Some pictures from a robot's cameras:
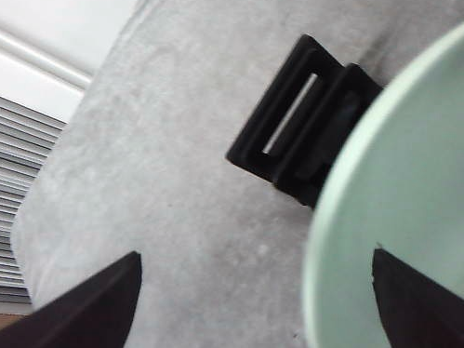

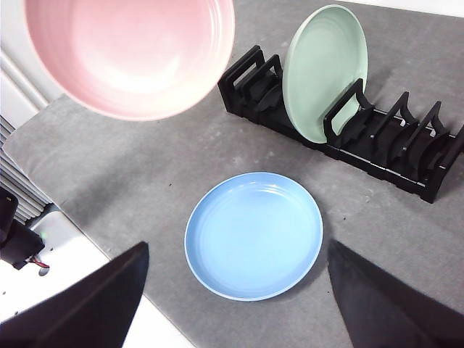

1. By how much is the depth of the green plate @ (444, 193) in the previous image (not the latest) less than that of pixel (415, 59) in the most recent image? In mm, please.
455mm
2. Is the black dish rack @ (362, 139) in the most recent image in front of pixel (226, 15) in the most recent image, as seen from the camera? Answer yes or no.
no
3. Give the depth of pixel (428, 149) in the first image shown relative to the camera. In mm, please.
153mm
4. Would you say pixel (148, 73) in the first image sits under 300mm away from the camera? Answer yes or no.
no
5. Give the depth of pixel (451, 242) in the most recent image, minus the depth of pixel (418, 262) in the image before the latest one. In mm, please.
236mm
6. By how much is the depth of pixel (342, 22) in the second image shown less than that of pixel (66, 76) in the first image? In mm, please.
877mm
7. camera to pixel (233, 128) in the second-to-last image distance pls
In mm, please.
459mm
